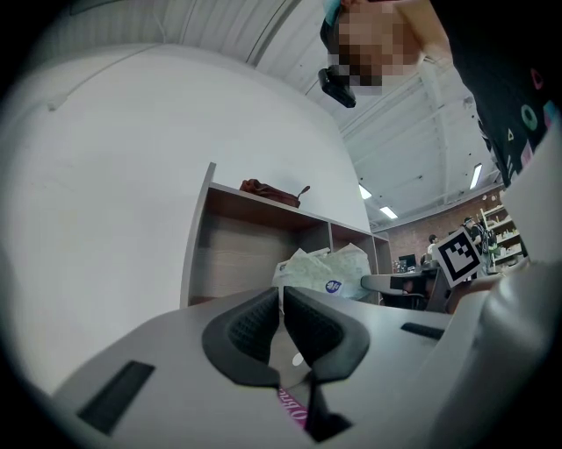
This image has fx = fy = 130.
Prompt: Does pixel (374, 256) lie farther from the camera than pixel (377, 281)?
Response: Yes

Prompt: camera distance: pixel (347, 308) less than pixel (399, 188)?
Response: Yes

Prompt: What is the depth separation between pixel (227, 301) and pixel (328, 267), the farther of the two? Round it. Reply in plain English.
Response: That's about 11 centimetres.

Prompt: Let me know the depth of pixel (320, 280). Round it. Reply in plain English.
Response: Around 18 centimetres.

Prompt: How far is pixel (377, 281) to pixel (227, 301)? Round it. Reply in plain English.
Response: Straight line: 22 centimetres.

